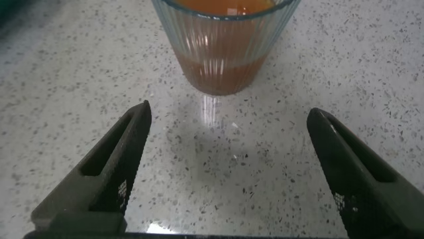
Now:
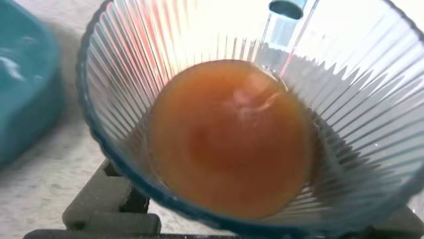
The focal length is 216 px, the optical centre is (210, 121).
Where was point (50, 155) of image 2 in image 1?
[31, 23]
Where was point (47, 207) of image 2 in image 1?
[36, 70]
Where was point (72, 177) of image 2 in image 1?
[57, 42]
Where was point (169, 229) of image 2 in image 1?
[163, 82]
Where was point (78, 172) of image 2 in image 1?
[62, 38]
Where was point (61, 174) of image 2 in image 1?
[46, 41]
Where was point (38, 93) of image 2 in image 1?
out of view
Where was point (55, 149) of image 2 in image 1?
[34, 17]
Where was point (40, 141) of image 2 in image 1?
[17, 11]
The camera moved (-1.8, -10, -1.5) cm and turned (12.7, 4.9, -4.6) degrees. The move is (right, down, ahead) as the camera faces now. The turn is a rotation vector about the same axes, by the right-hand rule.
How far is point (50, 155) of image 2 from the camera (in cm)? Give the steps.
Same point in image 1: (31, 23)
Lens distortion: small
Without the rotation = (31, 23) rotated by (-12.7, -4.9, 4.6) degrees = (21, 57)
Disparity in y = 57 - 155 = -98 px
Pixels from centre = 57 - 121 = -64 px
Depth = (focal length * move down - pixels from centre * move ahead) / disparity = (216 * (-10) - (-64) * (-1.5)) / (-98) = (-2160 - 96) / (-98) = -2256 / (-98) = 23.0 cm
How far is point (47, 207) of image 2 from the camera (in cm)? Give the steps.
Same point in image 1: (36, 70)
Lens distortion: small
Without the rotation = (36, 70) rotated by (-12.7, -4.9, 4.6) degrees = (13, 102)
Disparity in y = 102 - 207 = -105 px
Pixels from centre = 102 - 121 = -19 px
Depth = (focal length * move down - pixels from centre * move ahead) / disparity = (216 * (-10) - (-19) * (-1.5)) / (-105) = (-2160 - 28.5) / (-105) = -2188.5 / (-105) = 20.8 cm
